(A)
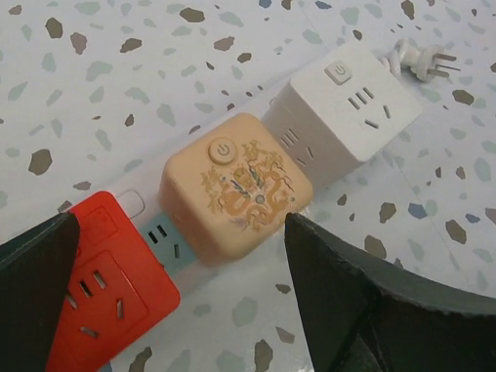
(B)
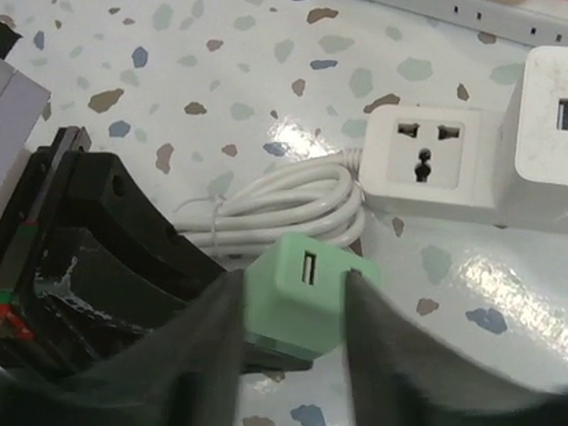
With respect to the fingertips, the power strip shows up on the right side of the frame.
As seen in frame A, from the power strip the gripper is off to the right.
